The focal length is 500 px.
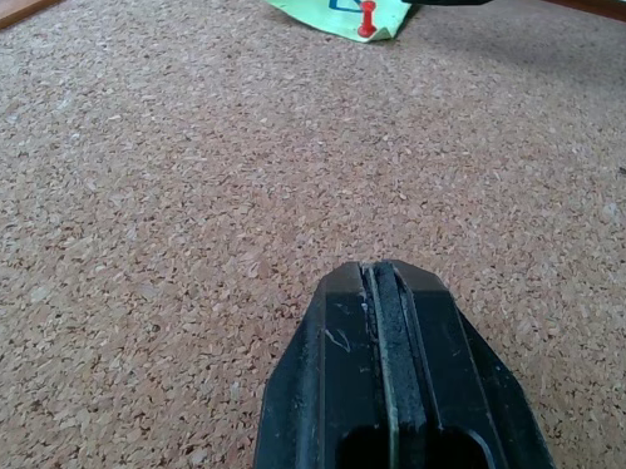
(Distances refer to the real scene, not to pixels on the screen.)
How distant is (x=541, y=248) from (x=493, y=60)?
0.301 ft

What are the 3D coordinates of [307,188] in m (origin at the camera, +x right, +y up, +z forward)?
(-0.001, 0.012, 0.127)

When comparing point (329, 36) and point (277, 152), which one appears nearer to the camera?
point (277, 152)

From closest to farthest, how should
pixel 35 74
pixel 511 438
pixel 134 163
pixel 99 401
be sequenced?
pixel 511 438 → pixel 99 401 → pixel 134 163 → pixel 35 74

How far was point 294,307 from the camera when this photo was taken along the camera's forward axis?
10.3 centimetres

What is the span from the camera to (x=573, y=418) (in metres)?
0.090

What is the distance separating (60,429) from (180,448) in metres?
0.021

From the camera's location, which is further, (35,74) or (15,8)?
(15,8)

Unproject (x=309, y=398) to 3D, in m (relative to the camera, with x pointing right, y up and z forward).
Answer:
(0.000, -0.022, 0.067)

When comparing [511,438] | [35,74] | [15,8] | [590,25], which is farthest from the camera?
[590,25]

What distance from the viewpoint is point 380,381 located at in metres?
0.064

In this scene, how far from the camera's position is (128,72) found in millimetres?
157

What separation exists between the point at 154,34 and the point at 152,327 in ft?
0.393

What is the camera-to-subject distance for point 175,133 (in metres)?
0.139

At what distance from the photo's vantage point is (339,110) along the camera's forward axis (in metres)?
0.151

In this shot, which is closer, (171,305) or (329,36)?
(171,305)

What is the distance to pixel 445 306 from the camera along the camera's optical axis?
7.4 cm

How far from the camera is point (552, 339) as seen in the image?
0.334 ft

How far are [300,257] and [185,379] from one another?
36 mm

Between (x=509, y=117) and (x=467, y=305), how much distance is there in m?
0.078

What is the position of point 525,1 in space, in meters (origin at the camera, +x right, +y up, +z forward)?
(0.096, 0.105, 0.219)

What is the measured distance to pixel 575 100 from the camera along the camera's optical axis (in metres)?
0.165
